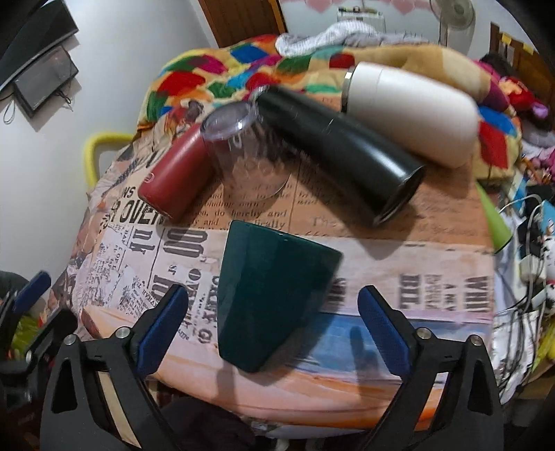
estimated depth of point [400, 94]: 13.7 cm
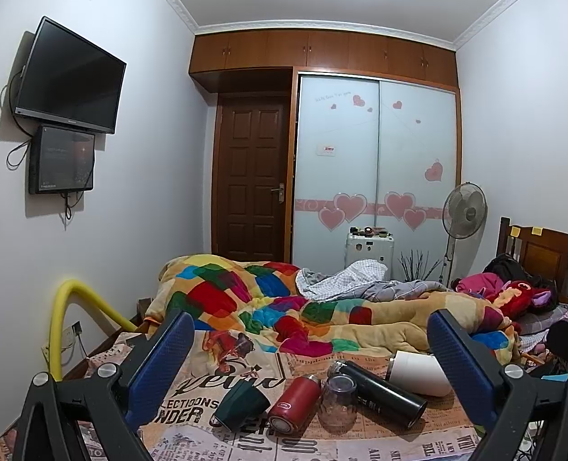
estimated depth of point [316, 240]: 241.4 cm
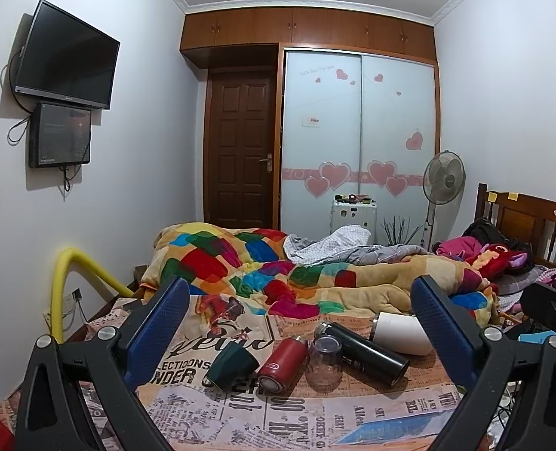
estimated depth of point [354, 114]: 215.9 cm
